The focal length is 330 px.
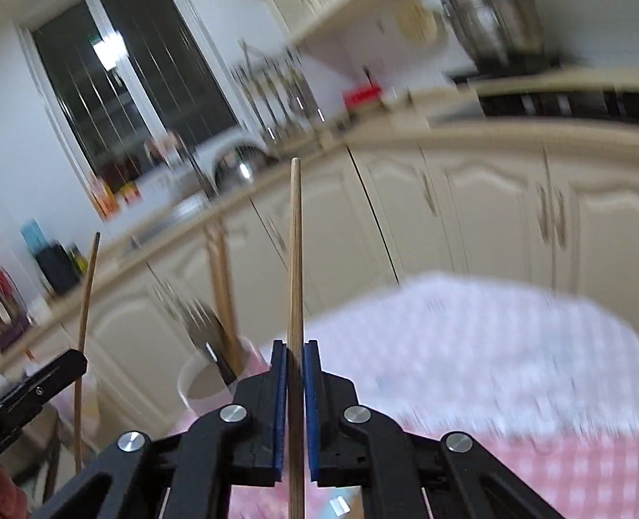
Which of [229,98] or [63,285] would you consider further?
[229,98]

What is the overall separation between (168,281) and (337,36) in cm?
162.5

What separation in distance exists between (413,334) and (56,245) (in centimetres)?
138.4

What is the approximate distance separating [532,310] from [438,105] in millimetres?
1090

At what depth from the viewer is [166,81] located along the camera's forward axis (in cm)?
140.9

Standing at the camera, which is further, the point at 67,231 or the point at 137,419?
the point at 67,231

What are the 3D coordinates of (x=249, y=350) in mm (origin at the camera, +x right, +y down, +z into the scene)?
(-61, 80, 279)

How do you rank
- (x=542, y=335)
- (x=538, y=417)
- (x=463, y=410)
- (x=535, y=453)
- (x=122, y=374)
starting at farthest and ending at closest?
(x=122, y=374)
(x=542, y=335)
(x=463, y=410)
(x=538, y=417)
(x=535, y=453)

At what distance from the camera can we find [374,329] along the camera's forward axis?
39.1 cm

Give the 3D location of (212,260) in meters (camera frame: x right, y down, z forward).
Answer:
(-0.098, 0.000, 0.291)

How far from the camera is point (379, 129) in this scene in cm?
112.9

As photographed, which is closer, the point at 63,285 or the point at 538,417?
the point at 538,417

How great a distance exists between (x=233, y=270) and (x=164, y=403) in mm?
655

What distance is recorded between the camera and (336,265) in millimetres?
1347

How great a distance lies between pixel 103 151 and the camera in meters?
1.366

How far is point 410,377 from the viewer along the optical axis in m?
0.307

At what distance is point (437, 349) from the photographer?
1.056 ft

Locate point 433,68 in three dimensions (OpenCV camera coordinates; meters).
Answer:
(0.531, -0.865, 1.249)

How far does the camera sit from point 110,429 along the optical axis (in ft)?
3.361

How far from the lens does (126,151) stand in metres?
1.424

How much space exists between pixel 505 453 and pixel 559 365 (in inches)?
3.86

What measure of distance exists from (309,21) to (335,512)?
171.3cm

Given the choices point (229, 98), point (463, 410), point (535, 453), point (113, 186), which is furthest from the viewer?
point (229, 98)
